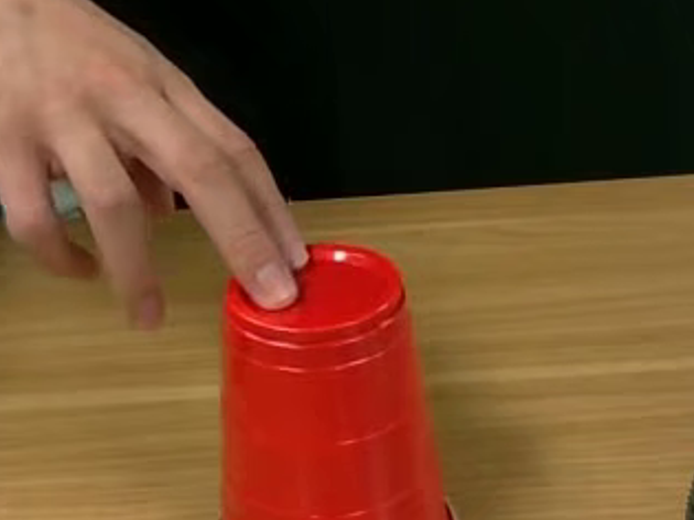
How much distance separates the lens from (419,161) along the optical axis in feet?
2.907

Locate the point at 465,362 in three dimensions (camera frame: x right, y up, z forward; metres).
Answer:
(0.060, -0.052, 0.454)

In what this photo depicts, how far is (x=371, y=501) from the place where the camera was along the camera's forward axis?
0.973 ft

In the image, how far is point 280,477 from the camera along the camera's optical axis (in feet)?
0.970

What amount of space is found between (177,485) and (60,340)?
0.498 feet

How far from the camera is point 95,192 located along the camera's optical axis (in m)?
0.294

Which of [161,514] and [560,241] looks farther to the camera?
[560,241]

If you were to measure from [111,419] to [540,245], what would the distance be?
0.291 meters

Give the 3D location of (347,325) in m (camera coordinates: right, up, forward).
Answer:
(0.000, -0.020, 0.278)

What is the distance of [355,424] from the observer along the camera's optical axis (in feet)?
0.940

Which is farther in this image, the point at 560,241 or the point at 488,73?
the point at 488,73

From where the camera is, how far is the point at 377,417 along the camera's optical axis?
289 millimetres

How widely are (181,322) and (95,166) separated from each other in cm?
21.8

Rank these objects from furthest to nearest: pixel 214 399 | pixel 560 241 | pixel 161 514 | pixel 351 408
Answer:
pixel 560 241, pixel 214 399, pixel 161 514, pixel 351 408

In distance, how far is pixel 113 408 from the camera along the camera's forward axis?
43.3 centimetres

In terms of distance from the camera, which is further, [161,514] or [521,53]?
[521,53]

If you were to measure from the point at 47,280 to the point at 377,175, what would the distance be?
0.402 meters

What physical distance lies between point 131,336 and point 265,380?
0.754 ft

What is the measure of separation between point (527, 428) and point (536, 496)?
0.144 feet

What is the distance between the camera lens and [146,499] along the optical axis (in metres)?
0.374

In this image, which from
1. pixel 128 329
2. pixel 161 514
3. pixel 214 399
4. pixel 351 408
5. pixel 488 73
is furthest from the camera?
pixel 488 73

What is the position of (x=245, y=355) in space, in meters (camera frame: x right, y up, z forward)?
(-0.034, -0.032, 0.288)

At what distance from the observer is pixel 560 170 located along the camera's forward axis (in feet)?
3.154
